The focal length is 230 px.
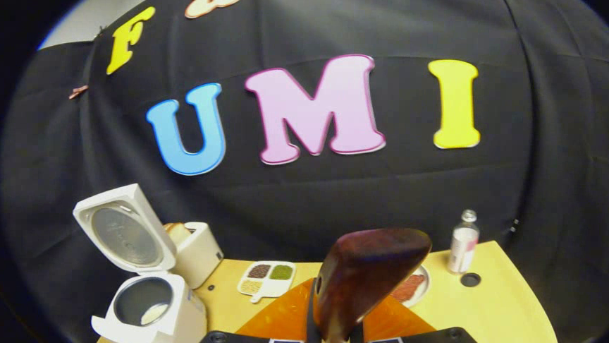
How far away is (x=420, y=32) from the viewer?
18.96 inches

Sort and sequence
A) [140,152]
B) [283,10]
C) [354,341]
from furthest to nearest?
[140,152], [283,10], [354,341]

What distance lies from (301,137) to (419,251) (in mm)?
593

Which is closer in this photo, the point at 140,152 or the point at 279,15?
the point at 279,15

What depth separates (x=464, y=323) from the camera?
263 mm

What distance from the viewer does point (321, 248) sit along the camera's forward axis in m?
0.73

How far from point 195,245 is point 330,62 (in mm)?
729

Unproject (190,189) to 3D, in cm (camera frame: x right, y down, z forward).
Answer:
(-41.3, 6.9, 74.3)

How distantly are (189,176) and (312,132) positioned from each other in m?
0.46

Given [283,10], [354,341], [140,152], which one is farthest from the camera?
[140,152]

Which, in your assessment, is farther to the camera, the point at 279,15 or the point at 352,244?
the point at 279,15

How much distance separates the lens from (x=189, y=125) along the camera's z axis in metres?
0.68

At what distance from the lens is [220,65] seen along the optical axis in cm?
60.6

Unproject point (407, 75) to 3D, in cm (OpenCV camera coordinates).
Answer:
(27.5, -30.9, 53.1)

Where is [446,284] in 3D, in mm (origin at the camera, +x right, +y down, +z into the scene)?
(330, 307, 397)

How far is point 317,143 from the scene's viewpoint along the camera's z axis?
632mm

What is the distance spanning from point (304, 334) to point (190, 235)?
2.246 feet

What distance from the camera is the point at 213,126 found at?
26.29 inches

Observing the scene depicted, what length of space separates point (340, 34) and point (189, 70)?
1.622ft

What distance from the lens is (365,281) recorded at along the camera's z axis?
6.0cm

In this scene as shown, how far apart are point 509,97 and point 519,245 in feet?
2.18

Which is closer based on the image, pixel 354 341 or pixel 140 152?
pixel 354 341

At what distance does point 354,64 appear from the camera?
54.8 cm
